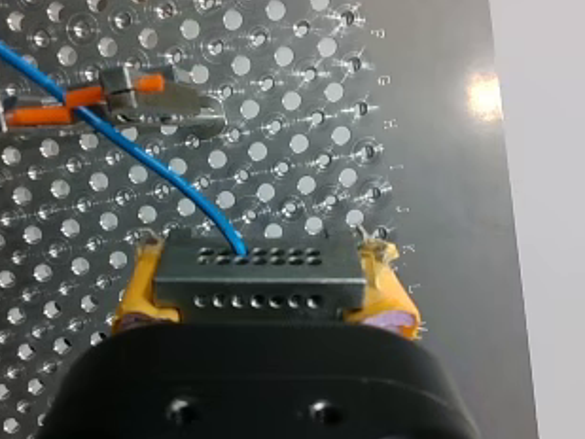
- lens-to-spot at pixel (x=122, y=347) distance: 0.086 metres
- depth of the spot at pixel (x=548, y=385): 0.332 metres
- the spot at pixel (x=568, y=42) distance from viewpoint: 0.304 metres
